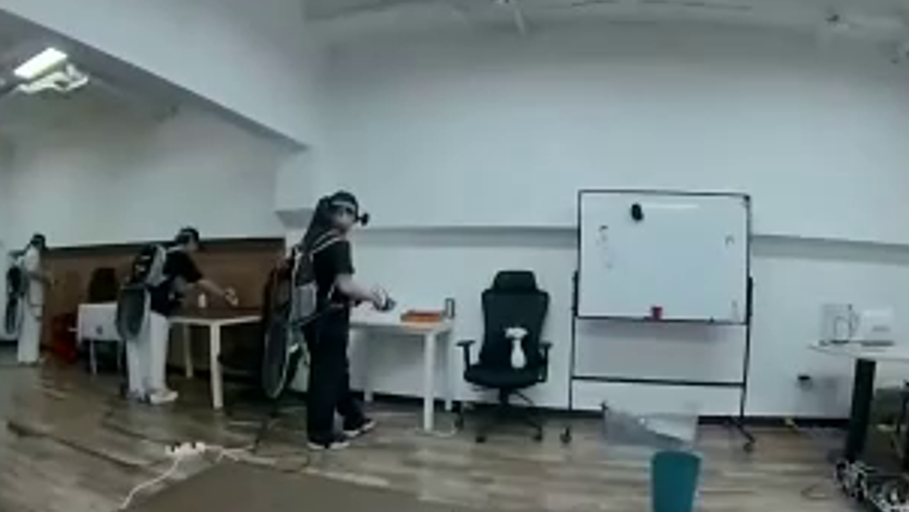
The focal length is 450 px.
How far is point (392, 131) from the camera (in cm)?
343.7
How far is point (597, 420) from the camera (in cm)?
337.2
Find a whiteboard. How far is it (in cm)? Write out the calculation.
Location: (654, 254)
Edges: (580, 254), (749, 259)
Size in the image = √((749 − 580)² + (259 − 254)²) = 169 px
True size ≈ 117.4 cm
Distance from the camera = focal length × true size / size in the image = 450 × 117.4 / 169 = 312.6 cm
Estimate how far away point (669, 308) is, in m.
3.01
